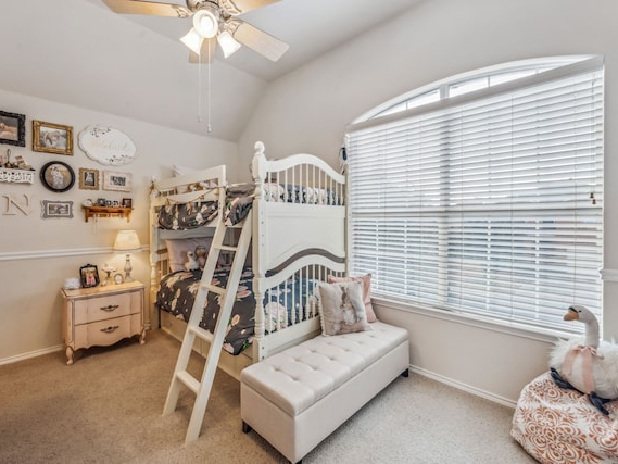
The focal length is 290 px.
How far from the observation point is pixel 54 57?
8.58 feet

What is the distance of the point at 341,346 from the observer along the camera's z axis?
213 centimetres

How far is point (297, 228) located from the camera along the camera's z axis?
236cm

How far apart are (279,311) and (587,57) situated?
260 cm

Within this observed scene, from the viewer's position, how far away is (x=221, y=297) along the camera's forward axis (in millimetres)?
2149

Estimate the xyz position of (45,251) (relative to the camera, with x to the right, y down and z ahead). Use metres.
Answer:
(-2.61, 0.19, 2.88)

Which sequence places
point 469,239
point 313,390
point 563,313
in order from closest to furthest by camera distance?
point 313,390 → point 563,313 → point 469,239

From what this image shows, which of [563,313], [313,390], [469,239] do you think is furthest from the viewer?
[469,239]

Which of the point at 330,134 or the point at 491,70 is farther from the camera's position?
the point at 330,134

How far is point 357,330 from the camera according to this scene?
7.73 ft

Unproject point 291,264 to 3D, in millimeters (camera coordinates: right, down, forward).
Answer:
(-137, 256, 2293)

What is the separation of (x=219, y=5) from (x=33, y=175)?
2.56 meters

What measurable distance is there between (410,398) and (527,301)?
1082 mm

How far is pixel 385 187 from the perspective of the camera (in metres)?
2.75

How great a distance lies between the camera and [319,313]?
243 centimetres

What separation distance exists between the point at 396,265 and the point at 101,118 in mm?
3481

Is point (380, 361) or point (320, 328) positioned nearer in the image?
point (380, 361)

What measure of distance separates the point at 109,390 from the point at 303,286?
5.66 ft

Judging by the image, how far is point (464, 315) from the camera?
226 centimetres

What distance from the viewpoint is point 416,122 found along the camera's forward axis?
252cm

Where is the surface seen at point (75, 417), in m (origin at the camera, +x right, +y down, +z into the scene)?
(-1.58, 1.25, 1.97)

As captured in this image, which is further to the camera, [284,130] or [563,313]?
[284,130]

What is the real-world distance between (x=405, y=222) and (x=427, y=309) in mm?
765
